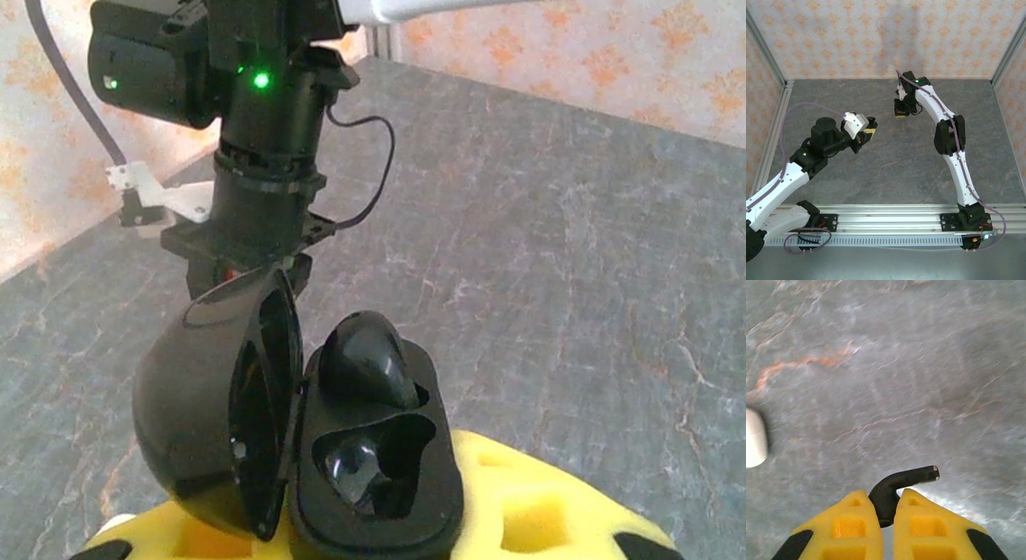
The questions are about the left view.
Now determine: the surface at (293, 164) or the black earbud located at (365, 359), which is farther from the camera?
surface at (293, 164)
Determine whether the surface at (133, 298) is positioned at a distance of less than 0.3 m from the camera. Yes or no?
no
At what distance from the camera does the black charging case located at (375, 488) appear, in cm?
7.5
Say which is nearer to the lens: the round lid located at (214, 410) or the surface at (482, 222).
round lid located at (214, 410)
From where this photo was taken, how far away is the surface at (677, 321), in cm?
45.0
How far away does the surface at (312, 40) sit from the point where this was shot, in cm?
25.0
